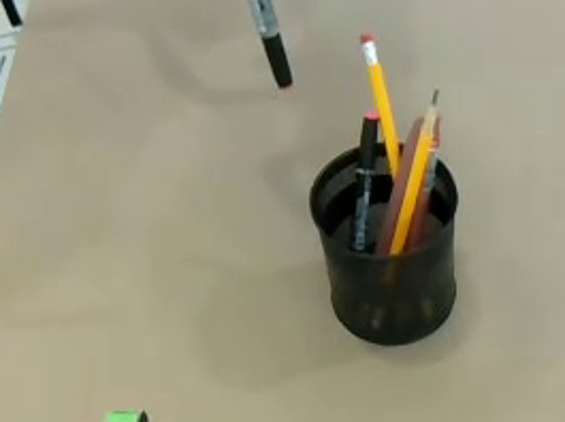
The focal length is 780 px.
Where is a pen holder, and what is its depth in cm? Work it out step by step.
Location: (393, 301)
Edges: (383, 145), (383, 344)
Size in the image = 344 - 145 = 199 px
Actual size: about 12.1 cm
Depth = focal length * actual size / size in the image = 780 * 12.1 / 199 = 47.4 cm
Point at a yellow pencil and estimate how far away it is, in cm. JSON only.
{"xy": [382, 101], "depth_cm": 43.4}
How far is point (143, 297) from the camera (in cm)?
52.2
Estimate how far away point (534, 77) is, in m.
0.618
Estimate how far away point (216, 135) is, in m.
0.614
